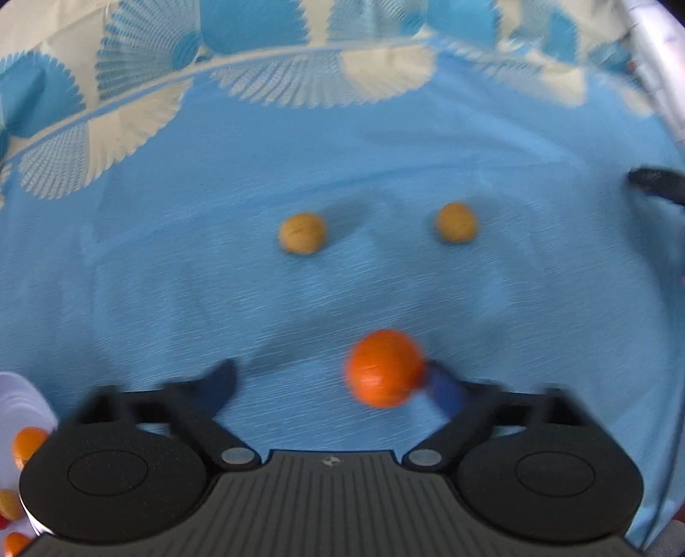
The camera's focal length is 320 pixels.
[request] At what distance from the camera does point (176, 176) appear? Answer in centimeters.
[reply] I'd say 22.4 cm.
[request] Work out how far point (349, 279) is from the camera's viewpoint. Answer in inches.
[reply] It's about 7.1 in away.
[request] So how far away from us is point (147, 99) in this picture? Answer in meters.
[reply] Close to 0.275 m.
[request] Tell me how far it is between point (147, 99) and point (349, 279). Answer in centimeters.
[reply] 32.5 cm
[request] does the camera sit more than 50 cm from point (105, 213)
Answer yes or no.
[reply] No
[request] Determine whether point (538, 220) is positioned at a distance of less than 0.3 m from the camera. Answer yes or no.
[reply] Yes
